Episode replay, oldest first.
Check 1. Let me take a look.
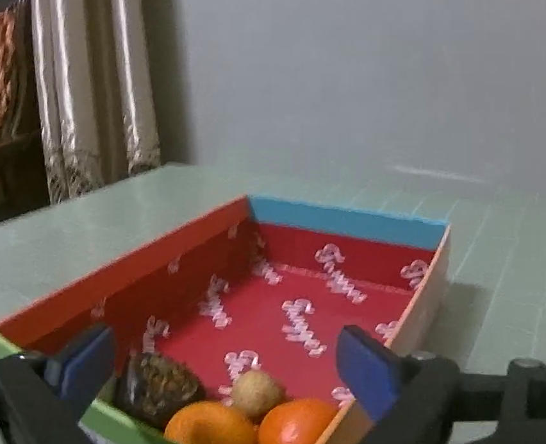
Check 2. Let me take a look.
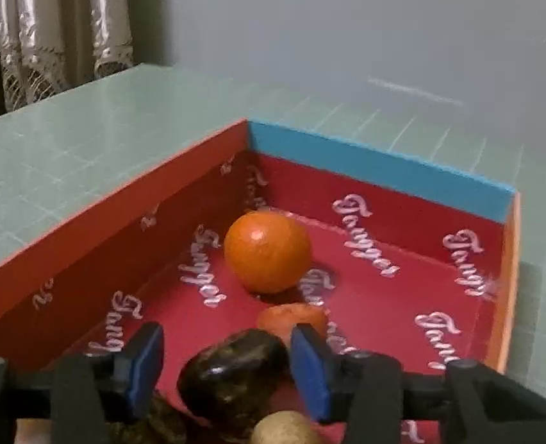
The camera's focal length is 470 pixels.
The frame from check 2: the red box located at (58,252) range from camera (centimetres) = 18.1
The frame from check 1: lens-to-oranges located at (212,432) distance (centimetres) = 17.5
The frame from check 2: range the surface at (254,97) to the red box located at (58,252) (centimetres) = 37.0
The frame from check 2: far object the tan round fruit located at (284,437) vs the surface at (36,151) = surface at (36,151)
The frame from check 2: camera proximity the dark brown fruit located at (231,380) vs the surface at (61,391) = surface at (61,391)
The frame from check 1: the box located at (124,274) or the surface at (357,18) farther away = surface at (357,18)
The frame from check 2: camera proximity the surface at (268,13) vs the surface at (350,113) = surface at (350,113)
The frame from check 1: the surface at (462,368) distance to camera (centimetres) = 25.6
